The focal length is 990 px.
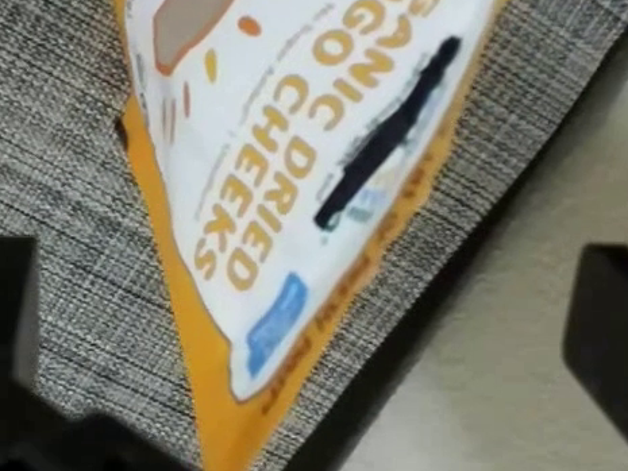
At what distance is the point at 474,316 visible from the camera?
0.399 metres

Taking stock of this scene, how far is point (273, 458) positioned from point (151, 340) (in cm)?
7.7

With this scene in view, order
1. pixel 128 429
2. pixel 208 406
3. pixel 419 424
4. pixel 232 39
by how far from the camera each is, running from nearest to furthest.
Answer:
pixel 128 429
pixel 208 406
pixel 232 39
pixel 419 424

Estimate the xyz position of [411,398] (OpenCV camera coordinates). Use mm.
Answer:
(36, 64, 410)

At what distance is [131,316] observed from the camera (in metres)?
0.376

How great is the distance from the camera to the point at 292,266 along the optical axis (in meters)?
0.207

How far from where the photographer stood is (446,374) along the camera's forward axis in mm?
399

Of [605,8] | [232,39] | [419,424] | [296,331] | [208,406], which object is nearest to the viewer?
[296,331]

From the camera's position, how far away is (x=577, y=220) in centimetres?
37.4

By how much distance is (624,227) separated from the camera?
0.354 metres

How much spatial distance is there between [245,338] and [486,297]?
20.0 centimetres

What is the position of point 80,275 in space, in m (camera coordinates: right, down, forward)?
(-0.087, 0.016, 0.364)

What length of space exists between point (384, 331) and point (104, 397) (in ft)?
0.371

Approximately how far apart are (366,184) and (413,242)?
201 millimetres

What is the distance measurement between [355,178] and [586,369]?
54 mm

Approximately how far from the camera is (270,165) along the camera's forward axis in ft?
0.721

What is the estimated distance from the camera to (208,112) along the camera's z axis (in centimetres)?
24.2

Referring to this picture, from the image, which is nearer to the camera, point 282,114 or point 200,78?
point 282,114

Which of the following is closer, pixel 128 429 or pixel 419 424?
pixel 128 429

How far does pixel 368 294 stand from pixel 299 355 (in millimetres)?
223

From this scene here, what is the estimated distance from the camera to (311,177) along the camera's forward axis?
20.8 centimetres

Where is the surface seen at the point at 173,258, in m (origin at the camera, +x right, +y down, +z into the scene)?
(-0.036, 0.006, 0.256)

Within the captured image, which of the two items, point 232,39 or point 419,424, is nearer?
point 232,39
